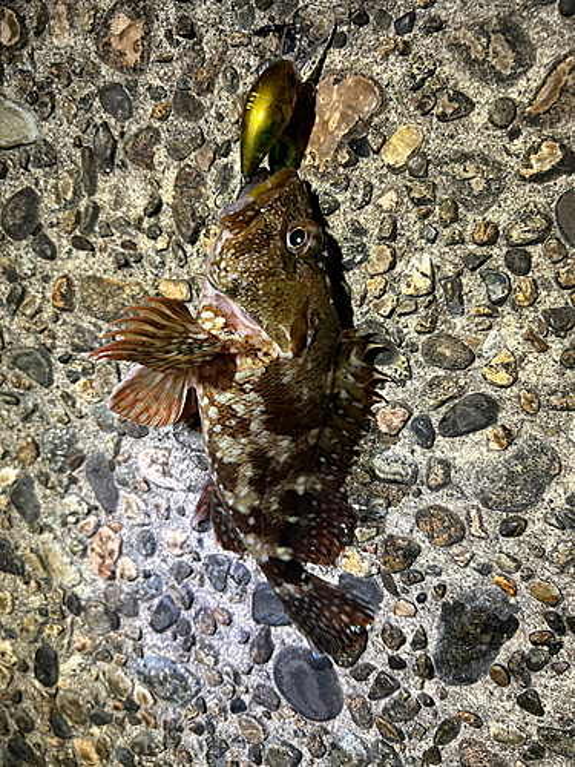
1. open gripper how much for the dark stone seen at x=473, y=635, in cm?
My estimate is 2.7 centimetres.
2. The dark stone seen at x=473, y=635 — real length, in cm?
close to 4.2 centimetres
